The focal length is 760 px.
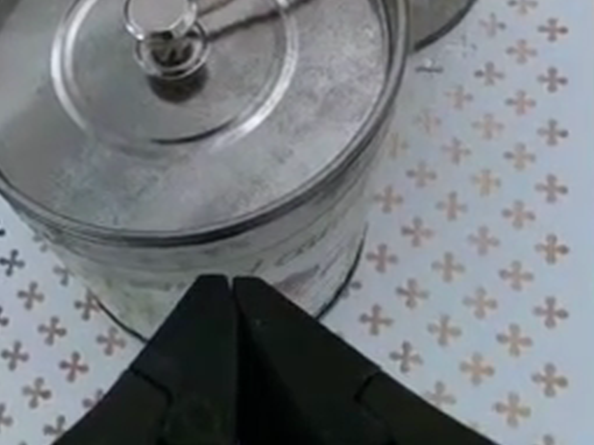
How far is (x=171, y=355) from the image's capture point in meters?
0.079

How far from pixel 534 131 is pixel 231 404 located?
15.9 centimetres

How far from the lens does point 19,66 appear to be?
122 mm

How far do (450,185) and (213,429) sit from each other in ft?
0.487

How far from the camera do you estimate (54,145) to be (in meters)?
0.118

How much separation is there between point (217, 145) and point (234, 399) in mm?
55

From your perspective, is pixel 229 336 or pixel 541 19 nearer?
pixel 229 336

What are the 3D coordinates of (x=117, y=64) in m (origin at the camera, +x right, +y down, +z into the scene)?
(-0.030, -0.027, 0.123)

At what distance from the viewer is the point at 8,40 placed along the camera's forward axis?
12.3 cm

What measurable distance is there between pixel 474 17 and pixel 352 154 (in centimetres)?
11.7

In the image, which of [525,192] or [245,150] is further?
[525,192]

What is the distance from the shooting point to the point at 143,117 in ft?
0.393

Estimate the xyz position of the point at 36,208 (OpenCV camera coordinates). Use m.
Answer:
(-0.041, -0.002, 0.114)

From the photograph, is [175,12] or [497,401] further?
[497,401]

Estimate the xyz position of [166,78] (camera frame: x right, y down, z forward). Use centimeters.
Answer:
(-2.2, -2.4, 12.2)

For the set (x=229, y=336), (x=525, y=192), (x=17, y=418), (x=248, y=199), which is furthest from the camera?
(x=525, y=192)

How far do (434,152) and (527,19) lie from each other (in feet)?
0.162

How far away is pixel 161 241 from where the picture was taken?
0.378 feet

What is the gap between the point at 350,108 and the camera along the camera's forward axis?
0.402 feet

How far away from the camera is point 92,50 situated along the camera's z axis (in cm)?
12.4

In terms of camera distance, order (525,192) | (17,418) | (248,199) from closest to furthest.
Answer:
(248,199)
(17,418)
(525,192)

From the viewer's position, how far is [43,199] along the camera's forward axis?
0.378ft

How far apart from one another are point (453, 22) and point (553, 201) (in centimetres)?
5.7
